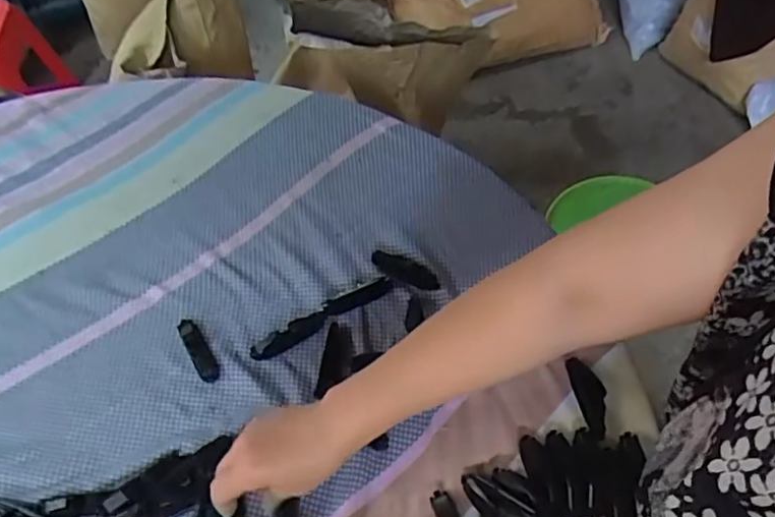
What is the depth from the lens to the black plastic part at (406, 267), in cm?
64.4
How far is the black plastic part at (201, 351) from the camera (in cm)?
60.6
